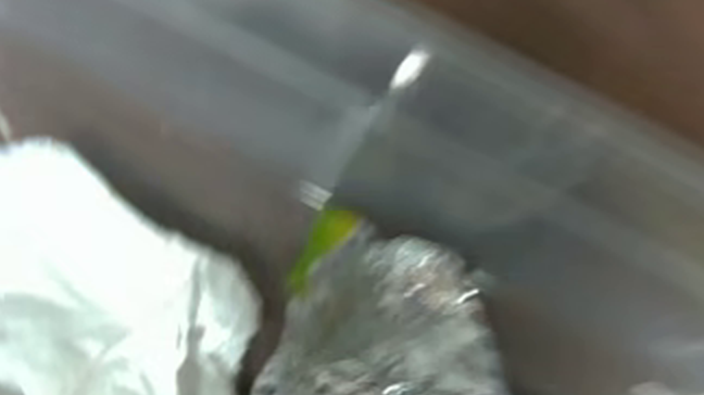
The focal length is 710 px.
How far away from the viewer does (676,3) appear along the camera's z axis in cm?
27.5

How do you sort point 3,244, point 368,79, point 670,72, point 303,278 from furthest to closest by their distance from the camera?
point 670,72 > point 368,79 > point 303,278 > point 3,244

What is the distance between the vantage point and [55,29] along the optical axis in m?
0.230

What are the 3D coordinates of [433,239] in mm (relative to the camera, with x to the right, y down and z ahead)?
(26, 13, 226)

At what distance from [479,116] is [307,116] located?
6.0cm

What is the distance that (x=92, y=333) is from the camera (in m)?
0.187

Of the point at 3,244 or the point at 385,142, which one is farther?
the point at 385,142

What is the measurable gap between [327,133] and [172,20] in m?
0.064

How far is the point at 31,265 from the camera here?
19.1 centimetres

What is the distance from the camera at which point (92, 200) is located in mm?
197

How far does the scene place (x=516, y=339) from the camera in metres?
0.219

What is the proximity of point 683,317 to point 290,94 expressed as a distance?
0.492ft

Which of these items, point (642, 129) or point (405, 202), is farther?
point (642, 129)

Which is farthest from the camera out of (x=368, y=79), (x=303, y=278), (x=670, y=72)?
(x=670, y=72)

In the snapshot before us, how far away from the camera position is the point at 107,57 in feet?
0.754

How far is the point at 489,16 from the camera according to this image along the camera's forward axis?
0.859 ft

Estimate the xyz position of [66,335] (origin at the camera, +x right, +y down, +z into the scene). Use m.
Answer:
(-0.075, 0.036, 0.187)

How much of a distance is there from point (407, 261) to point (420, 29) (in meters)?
0.093

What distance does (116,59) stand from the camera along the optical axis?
0.230m

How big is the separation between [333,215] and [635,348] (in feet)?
0.348

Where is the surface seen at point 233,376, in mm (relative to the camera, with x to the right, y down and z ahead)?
(-32, 48, 191)

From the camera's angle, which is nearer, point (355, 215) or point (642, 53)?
point (355, 215)

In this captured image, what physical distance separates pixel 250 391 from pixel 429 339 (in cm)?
5.1
